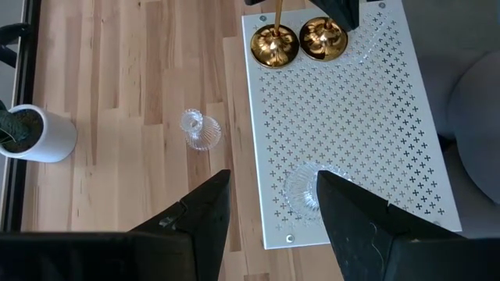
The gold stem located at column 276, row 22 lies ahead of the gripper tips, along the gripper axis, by 25.0 centimeters.
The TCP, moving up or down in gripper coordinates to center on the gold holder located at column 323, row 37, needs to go 7.2 centimeters up.
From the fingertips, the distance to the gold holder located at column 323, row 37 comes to 29.0 centimeters.
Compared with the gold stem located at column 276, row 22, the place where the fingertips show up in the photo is lower.
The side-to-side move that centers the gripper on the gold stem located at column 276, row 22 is 2.0 centimeters right.
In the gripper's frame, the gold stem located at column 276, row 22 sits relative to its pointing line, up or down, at 8.9 centimeters up.
